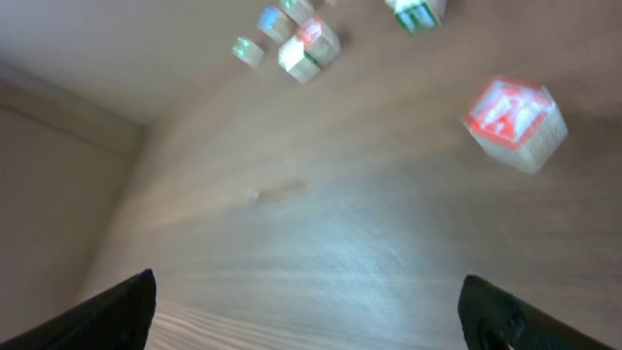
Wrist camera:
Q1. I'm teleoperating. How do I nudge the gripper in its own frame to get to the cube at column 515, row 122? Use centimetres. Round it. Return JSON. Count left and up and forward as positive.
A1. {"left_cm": -10, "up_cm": 3, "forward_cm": 8}

